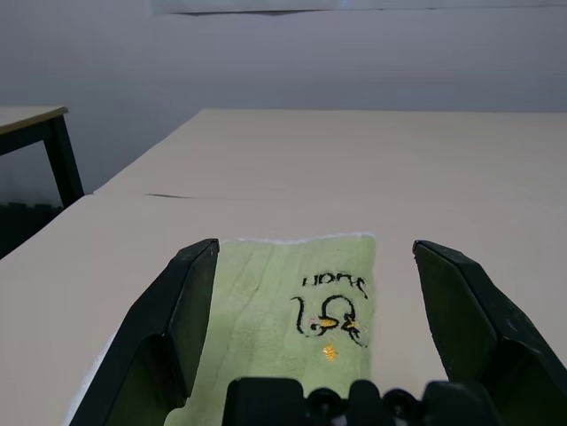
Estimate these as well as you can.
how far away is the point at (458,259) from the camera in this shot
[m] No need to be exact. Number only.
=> 0.10
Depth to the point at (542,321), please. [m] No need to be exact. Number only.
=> 0.25
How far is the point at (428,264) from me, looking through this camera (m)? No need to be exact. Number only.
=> 0.11
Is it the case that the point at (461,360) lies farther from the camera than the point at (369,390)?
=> yep
